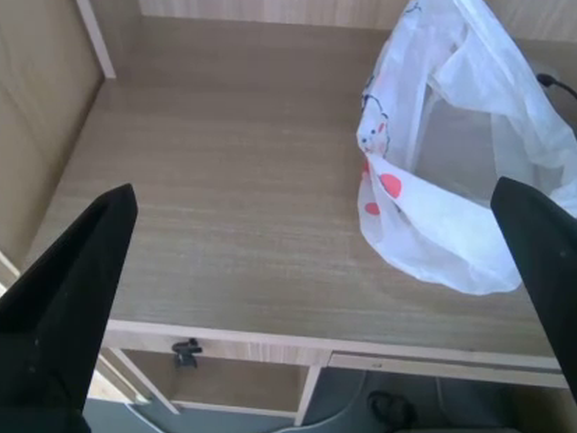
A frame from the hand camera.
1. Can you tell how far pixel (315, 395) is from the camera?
1.027 m.
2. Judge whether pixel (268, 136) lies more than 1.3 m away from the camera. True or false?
False.
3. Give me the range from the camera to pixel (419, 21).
0.478 m.
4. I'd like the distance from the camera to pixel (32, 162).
0.467 m.
